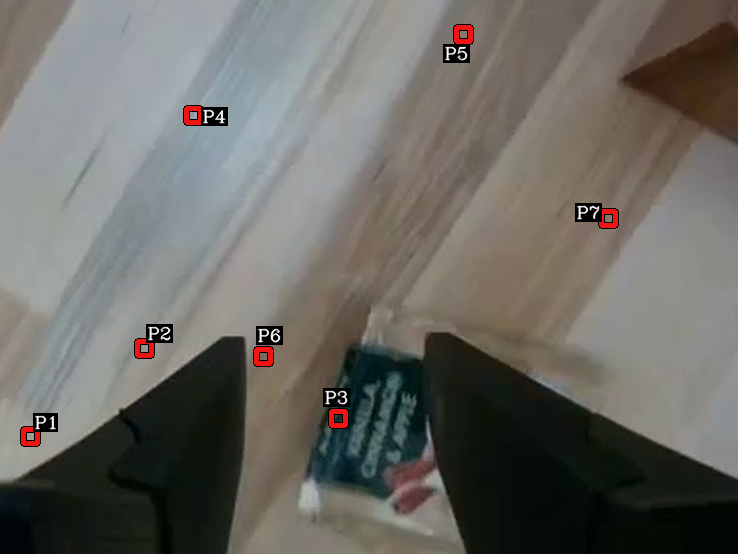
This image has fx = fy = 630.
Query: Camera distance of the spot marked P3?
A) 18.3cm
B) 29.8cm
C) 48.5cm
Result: A) 18.3cm
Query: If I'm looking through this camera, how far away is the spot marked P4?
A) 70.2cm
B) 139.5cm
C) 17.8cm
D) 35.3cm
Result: C) 17.8cm
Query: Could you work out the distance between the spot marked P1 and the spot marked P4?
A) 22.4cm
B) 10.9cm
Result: B) 10.9cm
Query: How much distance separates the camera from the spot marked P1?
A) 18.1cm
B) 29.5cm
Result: A) 18.1cm
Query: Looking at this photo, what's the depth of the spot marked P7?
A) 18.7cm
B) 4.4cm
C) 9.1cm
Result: A) 18.7cm
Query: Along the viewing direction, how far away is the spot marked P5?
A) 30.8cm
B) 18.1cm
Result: B) 18.1cm
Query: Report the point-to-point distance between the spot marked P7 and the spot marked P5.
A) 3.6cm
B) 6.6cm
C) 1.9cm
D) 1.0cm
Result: B) 6.6cm
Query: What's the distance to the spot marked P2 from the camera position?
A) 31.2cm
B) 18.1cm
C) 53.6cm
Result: B) 18.1cm
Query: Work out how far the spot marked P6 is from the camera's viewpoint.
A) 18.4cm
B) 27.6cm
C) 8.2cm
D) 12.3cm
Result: A) 18.4cm
